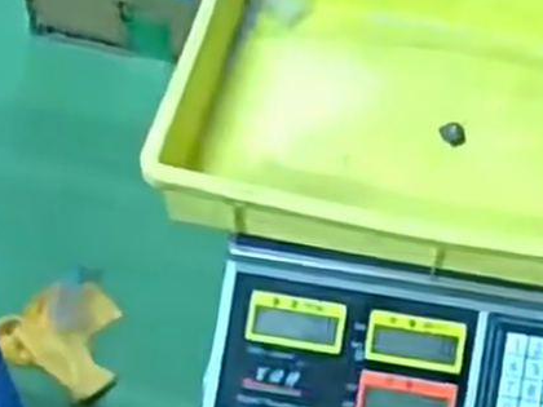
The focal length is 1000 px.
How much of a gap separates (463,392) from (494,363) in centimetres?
2.7

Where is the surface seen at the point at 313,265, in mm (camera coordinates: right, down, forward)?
(26, 39, 629)

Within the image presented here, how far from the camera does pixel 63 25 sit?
55.87 inches

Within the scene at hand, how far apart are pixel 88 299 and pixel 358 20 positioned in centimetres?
56.2

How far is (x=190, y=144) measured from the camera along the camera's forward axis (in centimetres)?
67.9

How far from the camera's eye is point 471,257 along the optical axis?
592 mm

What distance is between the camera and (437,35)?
28.92 inches

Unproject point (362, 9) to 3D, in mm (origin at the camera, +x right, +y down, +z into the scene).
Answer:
(67, -143, 737)

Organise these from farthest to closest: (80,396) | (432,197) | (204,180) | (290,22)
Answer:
1. (80,396)
2. (290,22)
3. (432,197)
4. (204,180)

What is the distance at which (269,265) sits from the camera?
0.637 metres

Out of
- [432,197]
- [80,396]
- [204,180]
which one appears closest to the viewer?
[204,180]

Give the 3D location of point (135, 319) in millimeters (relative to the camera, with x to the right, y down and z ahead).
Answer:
(-154, 132, 1143)

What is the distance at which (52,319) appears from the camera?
1143mm

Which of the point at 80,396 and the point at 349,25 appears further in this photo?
the point at 80,396

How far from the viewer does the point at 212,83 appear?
69.4 centimetres

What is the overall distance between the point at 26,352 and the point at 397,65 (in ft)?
1.953

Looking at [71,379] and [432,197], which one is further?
[71,379]

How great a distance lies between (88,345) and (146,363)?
0.225 ft

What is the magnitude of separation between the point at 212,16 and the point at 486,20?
20.4 centimetres

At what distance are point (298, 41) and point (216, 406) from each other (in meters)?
0.269

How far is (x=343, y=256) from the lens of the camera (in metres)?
0.618

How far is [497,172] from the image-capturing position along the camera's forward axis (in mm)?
657
